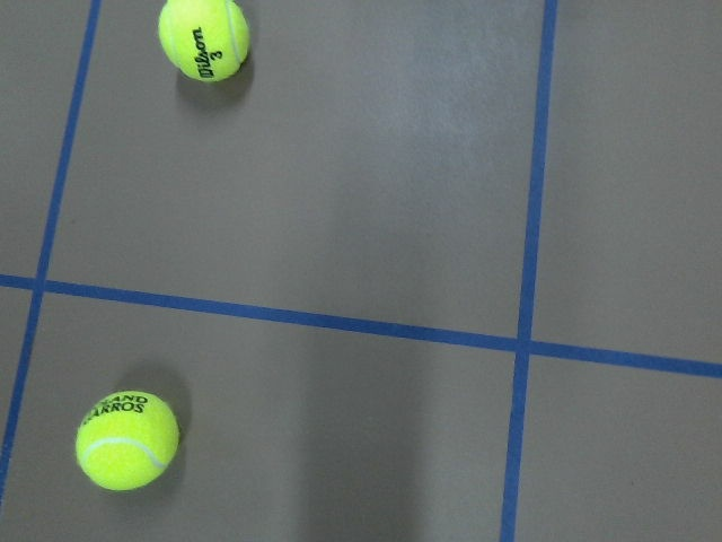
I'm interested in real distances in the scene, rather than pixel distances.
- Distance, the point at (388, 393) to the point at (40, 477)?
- Around 29.4 cm.
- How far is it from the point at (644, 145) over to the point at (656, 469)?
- Around 23.7 cm.
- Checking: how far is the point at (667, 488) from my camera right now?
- Around 36.2 cm.
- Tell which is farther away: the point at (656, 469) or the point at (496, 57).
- The point at (496, 57).
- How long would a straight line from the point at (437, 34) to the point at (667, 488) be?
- Around 38.4 cm.
